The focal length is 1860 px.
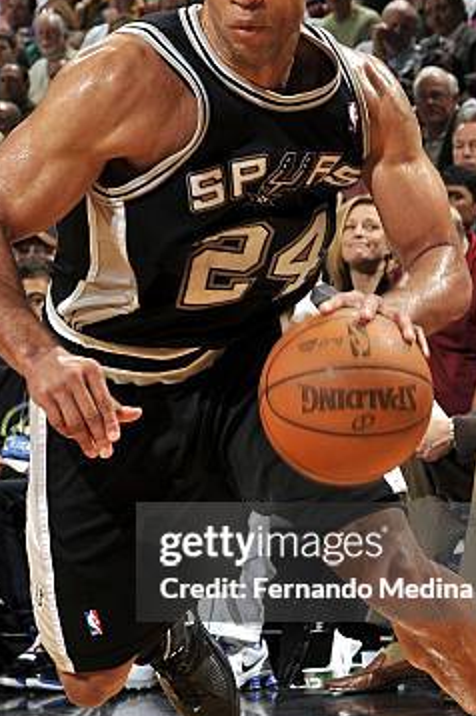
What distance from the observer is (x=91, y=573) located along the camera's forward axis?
3.69 m

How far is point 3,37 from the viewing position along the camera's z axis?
12728 mm

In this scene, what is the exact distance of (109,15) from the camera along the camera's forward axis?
1218 cm

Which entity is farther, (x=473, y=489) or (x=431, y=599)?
(x=473, y=489)

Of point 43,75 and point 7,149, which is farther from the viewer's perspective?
point 43,75

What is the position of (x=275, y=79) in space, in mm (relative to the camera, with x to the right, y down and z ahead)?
(70, -528, 3518)

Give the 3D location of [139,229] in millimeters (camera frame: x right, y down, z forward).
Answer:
(-187, -243, 3503)

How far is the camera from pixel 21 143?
10.9 feet

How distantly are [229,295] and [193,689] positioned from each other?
1.09 meters

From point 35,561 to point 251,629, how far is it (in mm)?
2619

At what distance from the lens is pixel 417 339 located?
321 cm

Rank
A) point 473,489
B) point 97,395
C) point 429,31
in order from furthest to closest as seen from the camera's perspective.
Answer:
point 429,31, point 473,489, point 97,395

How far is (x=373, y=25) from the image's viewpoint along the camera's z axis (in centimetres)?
1032

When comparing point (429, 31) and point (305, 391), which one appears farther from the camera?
point (429, 31)

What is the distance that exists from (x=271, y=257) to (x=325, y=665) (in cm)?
325

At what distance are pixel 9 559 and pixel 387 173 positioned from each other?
3403 mm

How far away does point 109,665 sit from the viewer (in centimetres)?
377

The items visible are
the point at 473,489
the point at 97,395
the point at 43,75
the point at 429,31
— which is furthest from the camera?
the point at 43,75

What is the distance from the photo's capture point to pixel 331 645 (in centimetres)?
658

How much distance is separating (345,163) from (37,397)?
919 mm

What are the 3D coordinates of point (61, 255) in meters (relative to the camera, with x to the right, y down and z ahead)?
(-0.35, -0.20, 3.69)

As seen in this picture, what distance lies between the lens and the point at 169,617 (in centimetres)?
406

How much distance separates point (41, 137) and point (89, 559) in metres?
0.88
